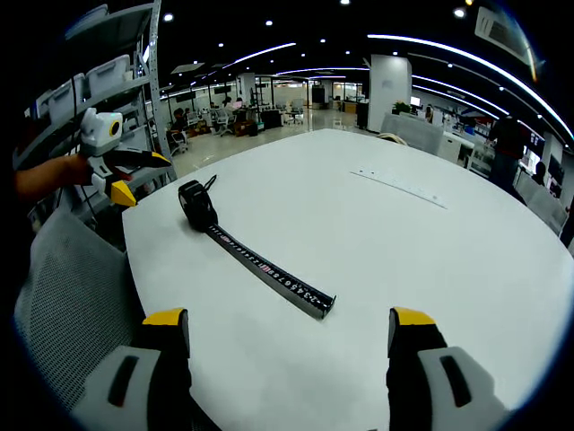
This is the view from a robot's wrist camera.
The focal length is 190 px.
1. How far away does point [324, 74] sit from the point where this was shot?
5.105 meters
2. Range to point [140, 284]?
0.231 meters
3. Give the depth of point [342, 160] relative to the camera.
0.606 meters
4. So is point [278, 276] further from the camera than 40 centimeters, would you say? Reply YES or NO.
NO
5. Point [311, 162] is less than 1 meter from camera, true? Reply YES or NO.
YES
